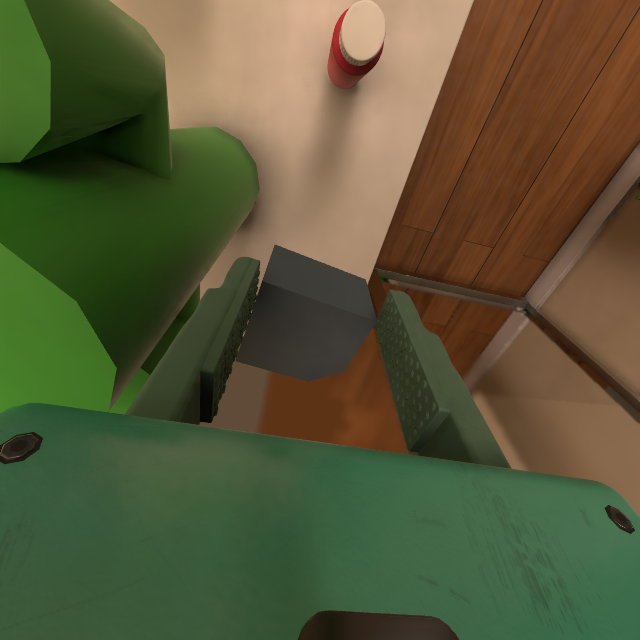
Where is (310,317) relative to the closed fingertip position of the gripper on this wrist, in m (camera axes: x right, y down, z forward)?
(-0.006, 0.015, -0.001)

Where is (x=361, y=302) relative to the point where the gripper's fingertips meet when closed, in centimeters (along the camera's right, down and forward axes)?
(2.2, 0.7, 0.9)

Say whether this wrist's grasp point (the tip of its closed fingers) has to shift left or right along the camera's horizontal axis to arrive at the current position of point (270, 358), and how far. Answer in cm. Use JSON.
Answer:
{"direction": "left", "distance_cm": 2.8}

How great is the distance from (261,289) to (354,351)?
0.198 feet

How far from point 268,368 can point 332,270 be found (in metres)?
0.07

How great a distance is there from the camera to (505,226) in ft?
3.86

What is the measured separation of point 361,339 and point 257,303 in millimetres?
57

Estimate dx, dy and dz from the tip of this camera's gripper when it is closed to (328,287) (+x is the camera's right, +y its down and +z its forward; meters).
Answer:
(0.004, -0.001, 0.008)

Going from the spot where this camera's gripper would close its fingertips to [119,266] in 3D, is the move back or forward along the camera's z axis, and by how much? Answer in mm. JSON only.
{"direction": "back", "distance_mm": 44}

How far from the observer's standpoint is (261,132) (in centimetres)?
31.1

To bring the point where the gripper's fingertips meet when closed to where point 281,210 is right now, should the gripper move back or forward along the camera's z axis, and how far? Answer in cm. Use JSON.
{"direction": "forward", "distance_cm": 21.3}

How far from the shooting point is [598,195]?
1110mm

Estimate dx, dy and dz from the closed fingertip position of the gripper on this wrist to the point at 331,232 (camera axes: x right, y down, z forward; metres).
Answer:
(0.014, -0.097, 0.229)

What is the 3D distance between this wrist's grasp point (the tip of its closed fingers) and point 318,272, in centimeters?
2.0

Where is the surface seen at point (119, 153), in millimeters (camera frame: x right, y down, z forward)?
(-92, -76, 131)

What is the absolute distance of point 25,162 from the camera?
9.8 centimetres

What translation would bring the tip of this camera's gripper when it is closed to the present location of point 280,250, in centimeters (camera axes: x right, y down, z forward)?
(-2.3, -2.3, 2.0)

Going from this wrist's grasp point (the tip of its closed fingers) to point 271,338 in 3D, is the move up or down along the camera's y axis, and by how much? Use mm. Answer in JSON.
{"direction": "down", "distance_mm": 26}

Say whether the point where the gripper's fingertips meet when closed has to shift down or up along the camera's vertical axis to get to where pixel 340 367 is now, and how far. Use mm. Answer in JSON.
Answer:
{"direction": "down", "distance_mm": 44}

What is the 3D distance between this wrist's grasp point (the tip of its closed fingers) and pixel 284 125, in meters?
0.25
